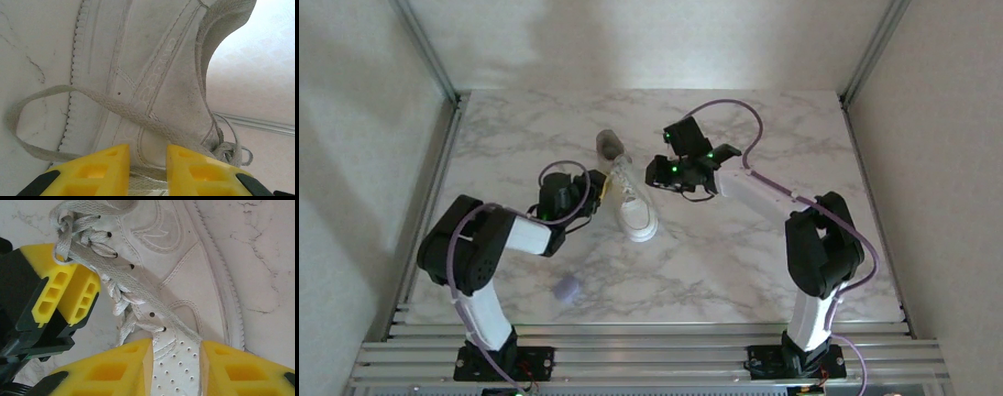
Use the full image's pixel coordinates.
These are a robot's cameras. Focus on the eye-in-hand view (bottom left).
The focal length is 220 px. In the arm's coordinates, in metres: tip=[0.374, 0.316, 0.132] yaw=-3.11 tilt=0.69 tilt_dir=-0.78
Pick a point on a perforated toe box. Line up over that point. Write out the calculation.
Perforated toe box: pixel (181, 376)
Going straight down, the gripper lands at: (237, 315)
Error right in the picture ≈ -0.032 m
Error up in the picture ≈ -0.042 m
Picture right, in the arm's axes = (cos(yaw), sin(yaw)) = (cos(-3.11), sin(-3.11)) = (-1.000, -0.032)
Picture up, in the arm's axes = (-sin(yaw), cos(yaw)) = (0.032, -1.000)
Move = error right × picture right + error up × picture up = -0.032 × (-1.000, -0.032) + (-0.042) × (0.032, -1.000) = (0.031, 0.043) m
New position = tip + move = (0.374, 0.316) + (0.031, 0.043) = (0.405, 0.359) m
Distance to move = √(0.031² + 0.043²) = 0.053 m
Lined up to begin with (within 0.02 m)? 0.053 ≥ 0.02, so no
